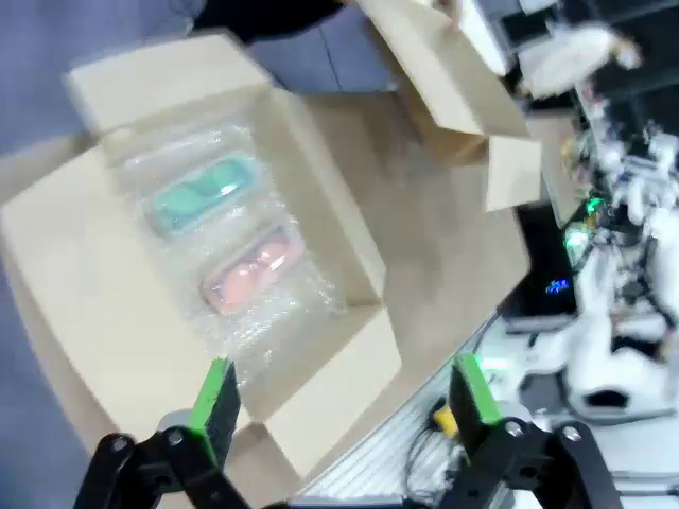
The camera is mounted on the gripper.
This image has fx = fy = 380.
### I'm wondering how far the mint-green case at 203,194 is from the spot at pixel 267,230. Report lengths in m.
0.117

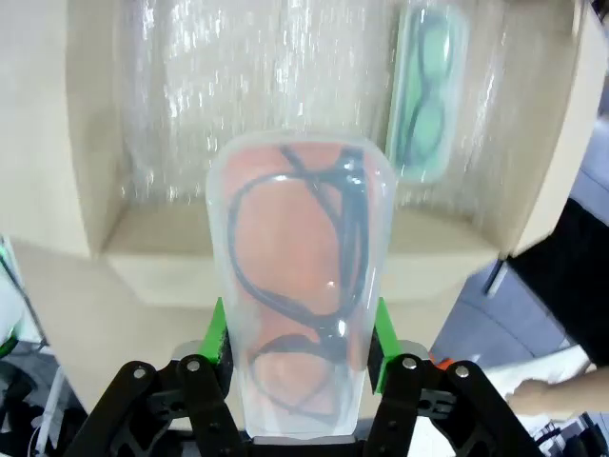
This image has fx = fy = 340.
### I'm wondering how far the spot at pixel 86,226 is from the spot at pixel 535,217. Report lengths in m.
0.374

